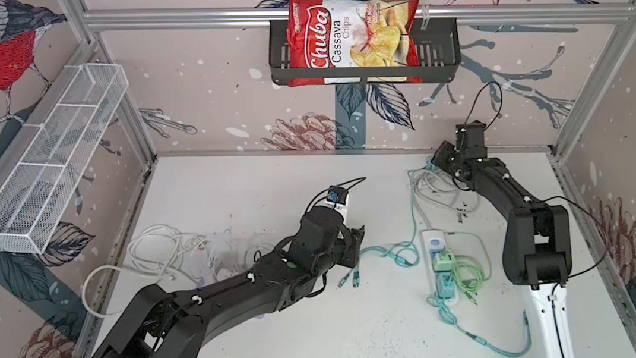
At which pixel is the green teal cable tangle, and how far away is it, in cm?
(407, 248), 103.6 cm
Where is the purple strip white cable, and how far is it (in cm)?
(177, 256), 101.8 cm
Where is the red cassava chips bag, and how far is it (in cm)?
(322, 32), 90.5 cm
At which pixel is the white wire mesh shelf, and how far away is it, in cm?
(53, 153), 81.4 cm
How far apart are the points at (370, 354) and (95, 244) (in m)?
0.681
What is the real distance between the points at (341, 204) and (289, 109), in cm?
49.5
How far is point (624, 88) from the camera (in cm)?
101.6
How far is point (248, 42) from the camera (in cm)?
103.8
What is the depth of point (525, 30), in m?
1.029
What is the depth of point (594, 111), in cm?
115.7
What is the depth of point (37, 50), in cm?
85.0
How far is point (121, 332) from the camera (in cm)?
47.2
